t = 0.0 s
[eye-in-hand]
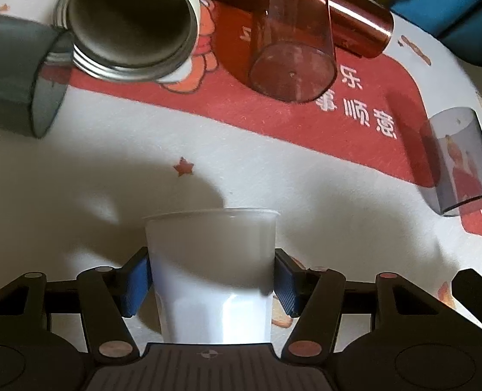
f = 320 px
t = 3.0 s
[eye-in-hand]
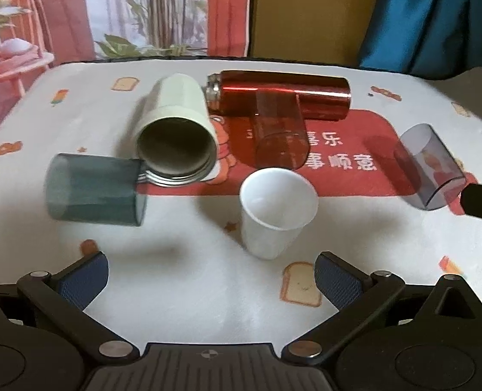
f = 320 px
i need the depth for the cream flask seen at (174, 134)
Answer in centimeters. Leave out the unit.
38.9
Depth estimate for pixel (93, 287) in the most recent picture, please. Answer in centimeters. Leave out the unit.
11.6
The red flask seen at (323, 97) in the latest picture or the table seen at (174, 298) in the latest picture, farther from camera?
red flask
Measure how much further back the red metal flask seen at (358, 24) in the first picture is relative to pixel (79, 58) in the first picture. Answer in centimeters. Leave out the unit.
8.9
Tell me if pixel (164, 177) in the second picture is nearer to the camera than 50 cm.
Yes.
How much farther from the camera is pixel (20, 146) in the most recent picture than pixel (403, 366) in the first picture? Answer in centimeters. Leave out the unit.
32.0
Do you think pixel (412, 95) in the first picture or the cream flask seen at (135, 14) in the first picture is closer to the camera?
cream flask seen at (135, 14) in the first picture
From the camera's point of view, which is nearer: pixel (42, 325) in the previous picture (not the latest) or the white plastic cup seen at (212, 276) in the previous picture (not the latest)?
pixel (42, 325) in the previous picture (not the latest)
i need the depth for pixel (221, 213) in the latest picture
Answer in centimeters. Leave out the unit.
33.2
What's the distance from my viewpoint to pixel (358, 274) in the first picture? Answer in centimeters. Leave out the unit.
21.4
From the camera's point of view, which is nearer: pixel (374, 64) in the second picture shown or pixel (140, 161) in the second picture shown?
pixel (140, 161) in the second picture shown
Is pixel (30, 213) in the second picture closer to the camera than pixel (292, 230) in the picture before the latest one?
No.
